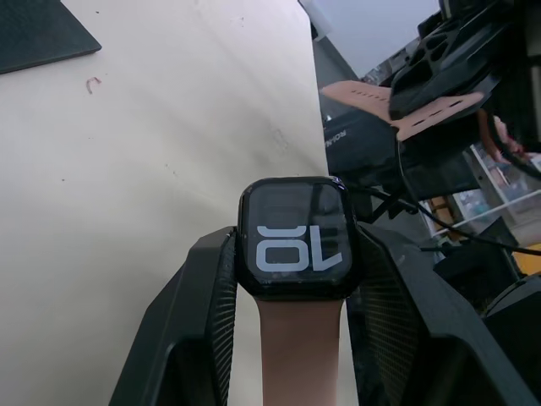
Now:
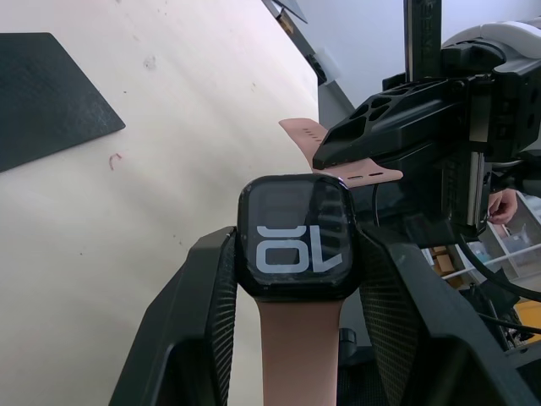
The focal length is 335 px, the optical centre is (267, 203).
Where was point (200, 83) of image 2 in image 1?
[213, 39]
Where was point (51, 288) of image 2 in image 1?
[114, 253]
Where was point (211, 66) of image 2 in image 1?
[220, 21]
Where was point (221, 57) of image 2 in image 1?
[227, 11]
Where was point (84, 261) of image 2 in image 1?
[139, 225]
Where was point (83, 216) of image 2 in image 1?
[129, 181]
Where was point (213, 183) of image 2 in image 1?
[241, 142]
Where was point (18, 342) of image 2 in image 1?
[96, 305]
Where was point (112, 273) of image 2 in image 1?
[166, 235]
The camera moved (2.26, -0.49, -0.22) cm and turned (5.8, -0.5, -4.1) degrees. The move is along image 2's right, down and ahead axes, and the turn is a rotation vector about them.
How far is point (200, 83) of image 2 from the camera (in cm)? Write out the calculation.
Same point in image 1: (213, 39)
Lens distortion: small
With the camera's turn undone = (213, 39) rotated by (-5.8, 0.5, 4.1) degrees = (228, 76)
Shift in x = 228 − 200 = 28 px
Pixels from centre = 228 − 267 = -39 px
Depth = (focal length × move right − pixels from centre × move ahead) ÷ shift = (335 × 2.26 − (-39) × (-0.22)) ÷ 28 = (757.1 − 8.58) ÷ 28 = 748.52 ÷ 28 = 26.7 cm
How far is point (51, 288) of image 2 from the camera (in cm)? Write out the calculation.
Same point in image 1: (114, 253)
Lens distortion: small
With the camera's turn undone = (114, 253) rotated by (-5.8, 0.5, 4.1) degrees = (110, 277)
Shift in x = 110 − 51 = 59 px
Pixels from centre = 110 − 267 = -157 px
Depth = (focal length × move right − pixels from centre × move ahead) ÷ shift = (335 × 2.26 − (-157) × (-0.22)) ÷ 59 = (757.1 − 34.54) ÷ 59 = 722.56 ÷ 59 = 12.2 cm
